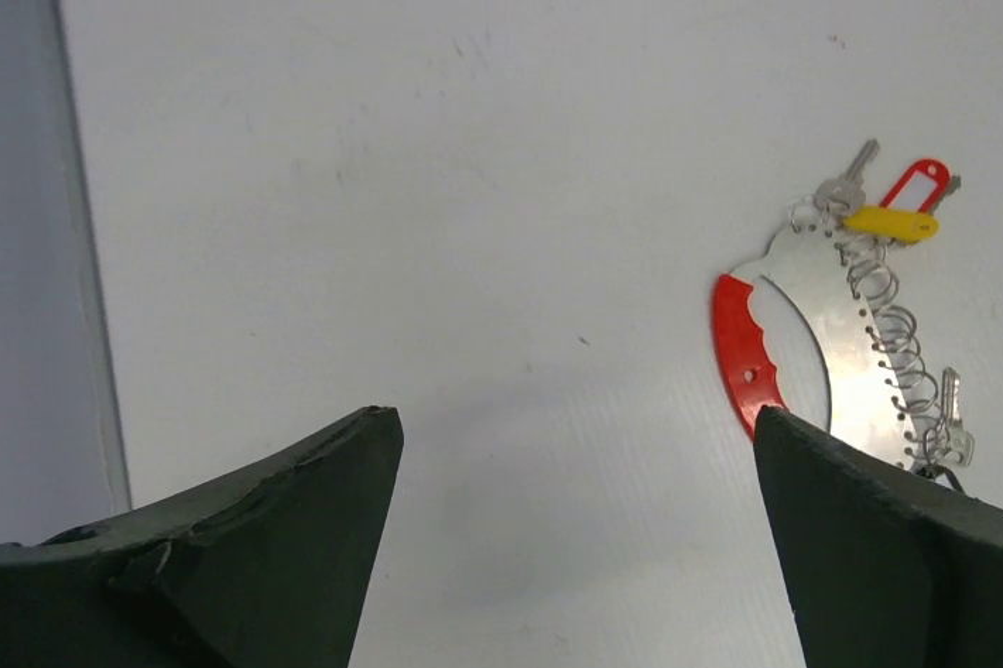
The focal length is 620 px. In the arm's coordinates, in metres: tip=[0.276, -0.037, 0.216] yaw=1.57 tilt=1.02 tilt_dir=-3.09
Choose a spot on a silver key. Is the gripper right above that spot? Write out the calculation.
Silver key: pixel (961, 444)
Going straight down, the gripper lands at: (612, 427)
Gap right in the image: about 0.187 m
Gap up in the image: about -0.009 m
Image right, in the arm's axes = (cos(yaw), sin(yaw)) = (cos(1.57), sin(1.57)) = (0.001, 1.000)
Image up, in the arm's axes = (-sin(yaw), cos(yaw)) = (-1.000, 0.001)
Move = gap right * image right + gap up * image up = 0.187 * (0.001, 1.000) + (-0.009) * (-1.000, 0.001) = (0.009, 0.187) m
New position = tip + move = (0.276, -0.037) + (0.009, 0.187) = (0.285, 0.150) m
Length of the move = sqrt(0.009^2 + 0.187^2) = 0.187 m
Lined up (within 0.02 m)? 0.187 >= 0.02, so no
